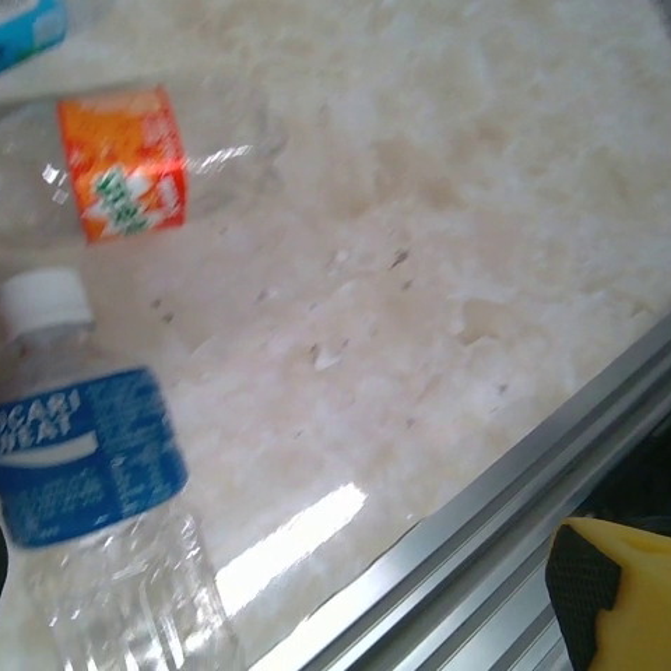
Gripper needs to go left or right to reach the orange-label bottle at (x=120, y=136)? left
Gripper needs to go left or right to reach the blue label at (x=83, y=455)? left
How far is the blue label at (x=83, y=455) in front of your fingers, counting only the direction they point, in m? 0.065
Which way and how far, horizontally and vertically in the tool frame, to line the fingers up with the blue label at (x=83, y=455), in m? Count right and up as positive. -0.059, -0.033
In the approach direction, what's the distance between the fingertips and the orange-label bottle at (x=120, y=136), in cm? 14.0
